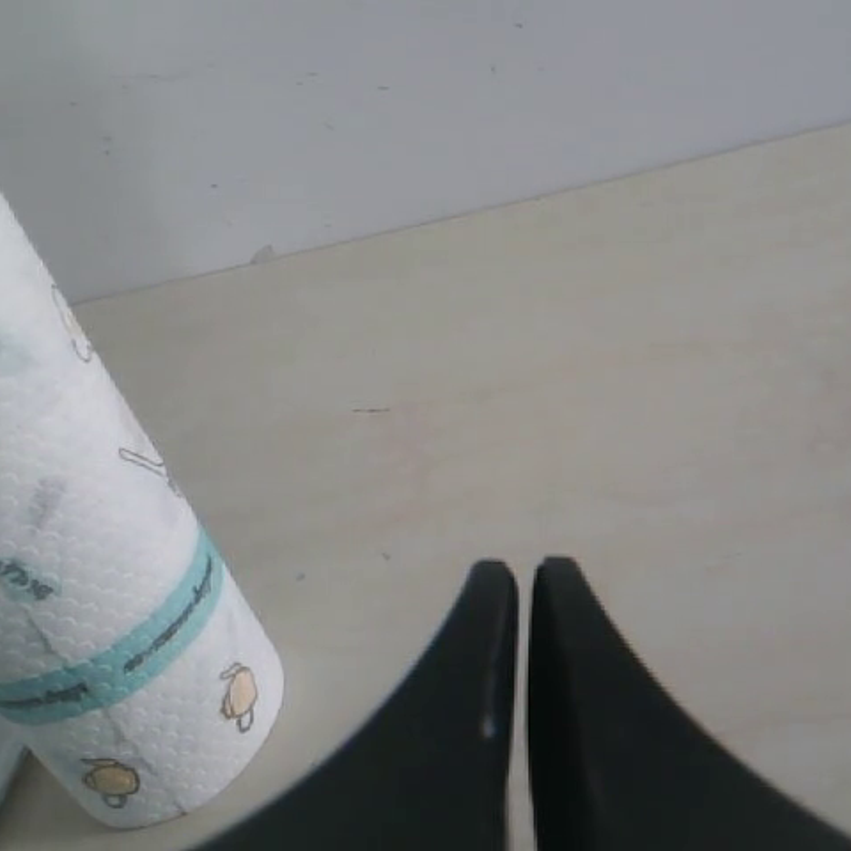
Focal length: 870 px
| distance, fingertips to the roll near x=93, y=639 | 0.200 m |
